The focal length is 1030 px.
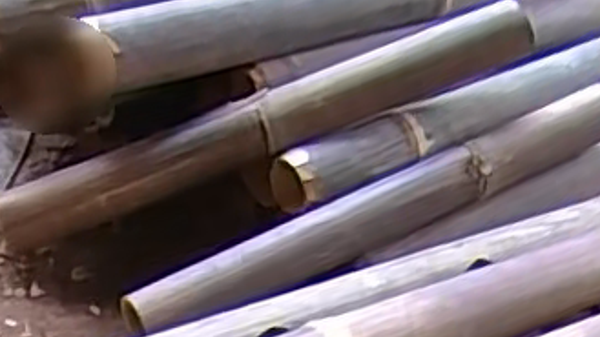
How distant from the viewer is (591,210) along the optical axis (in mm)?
882

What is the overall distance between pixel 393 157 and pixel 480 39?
127 mm

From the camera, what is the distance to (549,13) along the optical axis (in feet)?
3.596

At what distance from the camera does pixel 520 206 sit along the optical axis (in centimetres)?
93.0

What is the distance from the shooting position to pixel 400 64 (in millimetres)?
876

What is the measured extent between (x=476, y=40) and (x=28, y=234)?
0.410 metres

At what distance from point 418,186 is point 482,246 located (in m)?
0.073

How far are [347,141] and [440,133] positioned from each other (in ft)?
0.290

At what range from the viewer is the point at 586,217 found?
0.865 m

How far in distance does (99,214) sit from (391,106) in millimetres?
266

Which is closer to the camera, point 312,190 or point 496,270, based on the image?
point 496,270

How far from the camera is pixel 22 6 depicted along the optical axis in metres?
0.829

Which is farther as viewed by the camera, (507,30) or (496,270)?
(507,30)

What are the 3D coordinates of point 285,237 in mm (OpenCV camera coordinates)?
(-12, 55, 814)

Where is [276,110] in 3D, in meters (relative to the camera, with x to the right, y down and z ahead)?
(-0.020, -0.048, 0.861)

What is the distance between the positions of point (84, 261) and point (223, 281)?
0.126 metres

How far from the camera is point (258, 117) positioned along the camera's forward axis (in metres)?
0.855

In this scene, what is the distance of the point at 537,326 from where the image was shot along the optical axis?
0.727 meters

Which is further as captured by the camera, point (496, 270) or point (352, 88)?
point (352, 88)

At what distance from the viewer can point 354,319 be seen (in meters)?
0.663

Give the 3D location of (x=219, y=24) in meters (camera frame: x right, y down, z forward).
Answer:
(-0.069, -0.122, 0.884)
